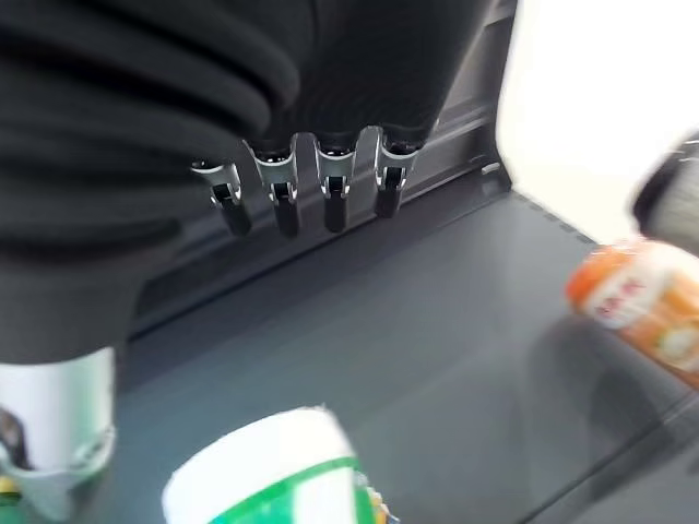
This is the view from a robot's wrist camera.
- What is the distance between the camera and point (18, 438), in cm?
- Around 10.3 cm
- Say how far point (413, 60) is from point (49, 88). I need it in cm.
- Around 5.5 cm
- what depth is point (49, 88) at
I need it in cm.
- Around 4.1 cm
- Checking: how far is point (18, 438) from point (108, 285), in cm?
- Around 7.1 cm
- Camera distance of point (414, 117), in cm?
- Around 7.6 cm
- Less than 18 cm between the lens and point (108, 285)? (yes/no)
- Yes
